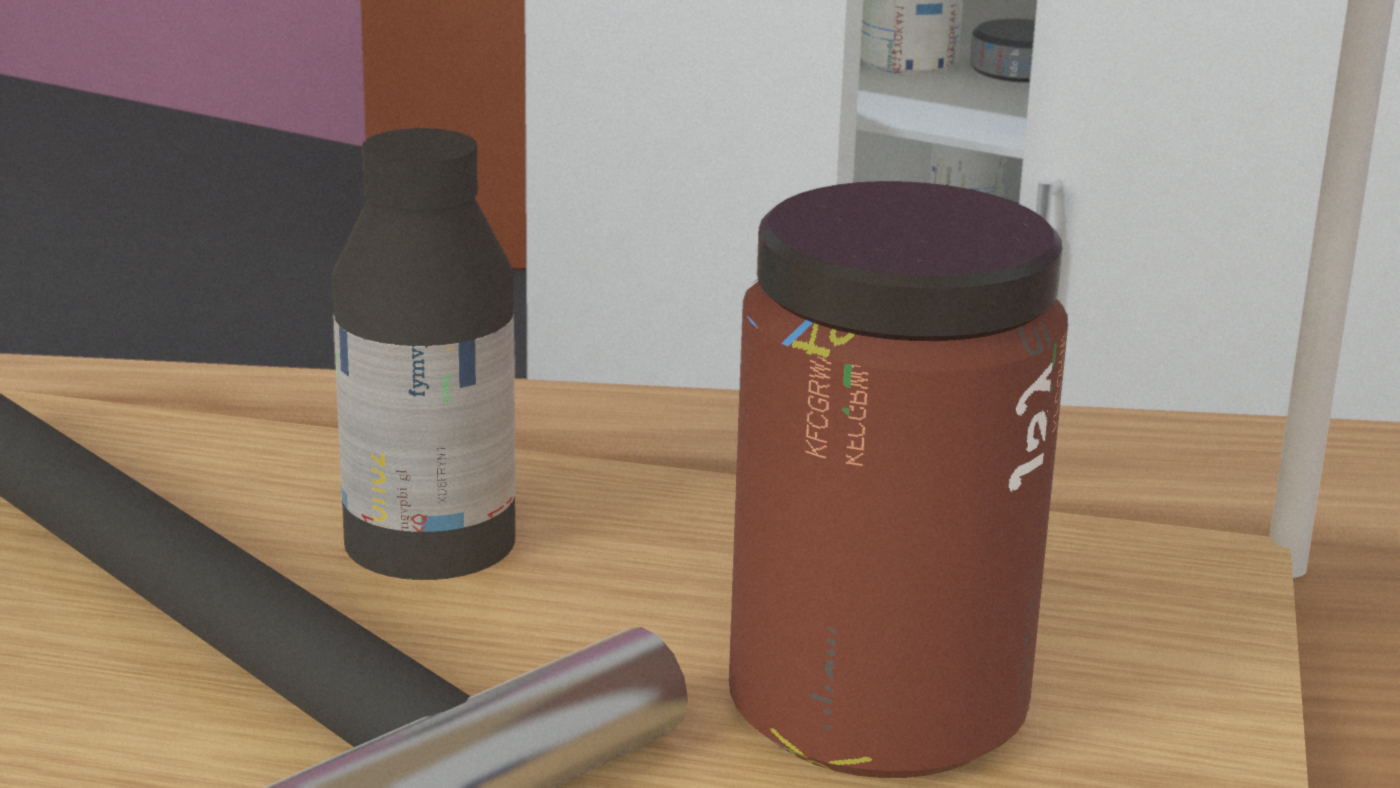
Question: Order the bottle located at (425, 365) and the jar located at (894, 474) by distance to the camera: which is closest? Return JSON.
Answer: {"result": "jar"}

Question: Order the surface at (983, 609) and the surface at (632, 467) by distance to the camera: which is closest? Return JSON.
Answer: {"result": "surface at (983, 609)"}

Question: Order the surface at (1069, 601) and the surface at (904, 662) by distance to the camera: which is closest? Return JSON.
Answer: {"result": "surface at (904, 662)"}

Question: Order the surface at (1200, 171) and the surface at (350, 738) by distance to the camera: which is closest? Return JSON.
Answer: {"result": "surface at (350, 738)"}

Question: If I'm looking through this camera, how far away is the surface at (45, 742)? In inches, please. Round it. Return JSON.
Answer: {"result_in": 21}

